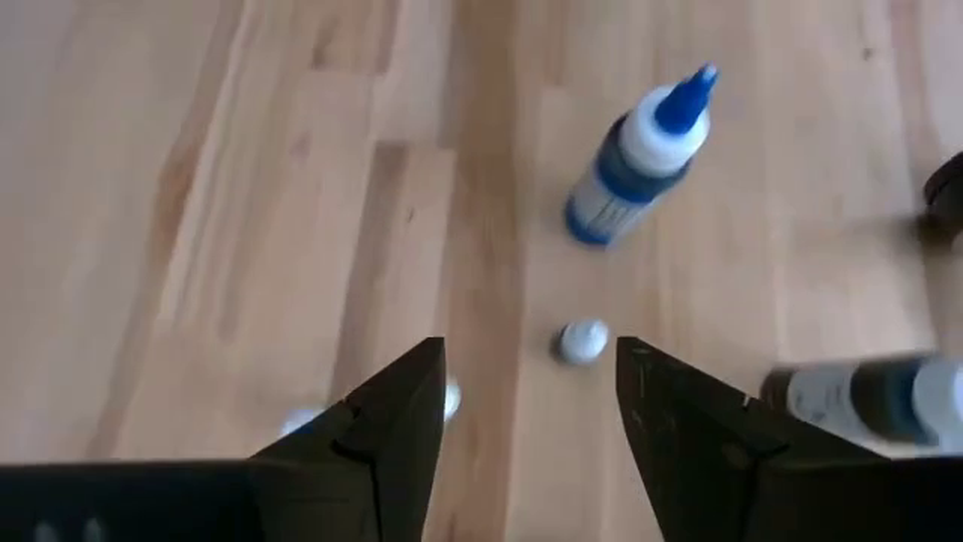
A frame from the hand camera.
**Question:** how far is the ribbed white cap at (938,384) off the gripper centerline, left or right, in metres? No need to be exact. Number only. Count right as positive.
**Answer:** 0.14

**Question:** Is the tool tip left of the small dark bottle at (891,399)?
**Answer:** Yes.

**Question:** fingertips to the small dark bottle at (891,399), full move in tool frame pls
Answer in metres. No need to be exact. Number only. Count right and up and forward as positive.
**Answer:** 0.13, -0.05, 0.05

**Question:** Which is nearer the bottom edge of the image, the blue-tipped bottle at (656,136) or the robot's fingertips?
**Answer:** The robot's fingertips.

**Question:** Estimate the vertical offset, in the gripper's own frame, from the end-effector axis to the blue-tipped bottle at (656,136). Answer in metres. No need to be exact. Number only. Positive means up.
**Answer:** 0.04

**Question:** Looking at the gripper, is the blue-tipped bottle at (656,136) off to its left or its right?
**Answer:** right

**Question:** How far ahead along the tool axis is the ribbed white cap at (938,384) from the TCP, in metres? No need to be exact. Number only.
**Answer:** 0.04

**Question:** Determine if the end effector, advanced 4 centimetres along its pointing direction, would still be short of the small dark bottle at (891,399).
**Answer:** Yes.

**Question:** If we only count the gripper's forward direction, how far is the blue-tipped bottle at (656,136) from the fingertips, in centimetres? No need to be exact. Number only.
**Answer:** 8

